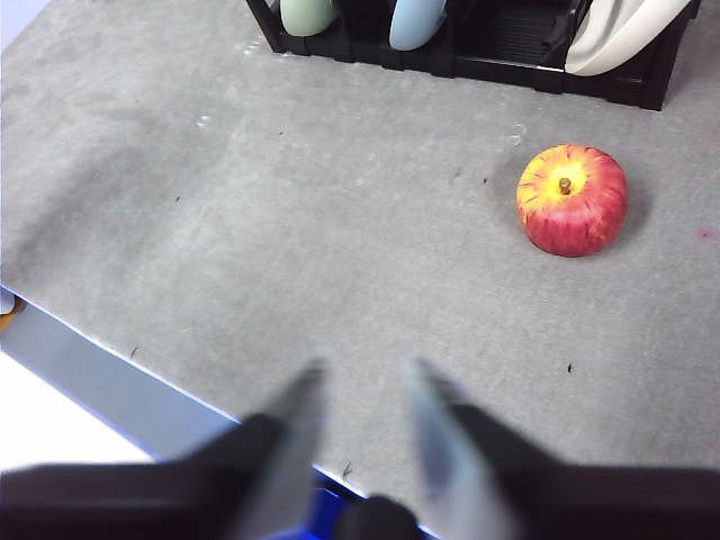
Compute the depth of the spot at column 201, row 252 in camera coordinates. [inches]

About 18.4 in.

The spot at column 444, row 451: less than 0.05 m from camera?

No.

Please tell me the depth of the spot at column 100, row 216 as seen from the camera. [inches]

About 20.9 in.

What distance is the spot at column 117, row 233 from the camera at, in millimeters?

About 512 mm.

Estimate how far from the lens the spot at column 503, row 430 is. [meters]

About 0.092 m.

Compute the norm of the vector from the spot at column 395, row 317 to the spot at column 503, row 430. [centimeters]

About 29.3 cm.

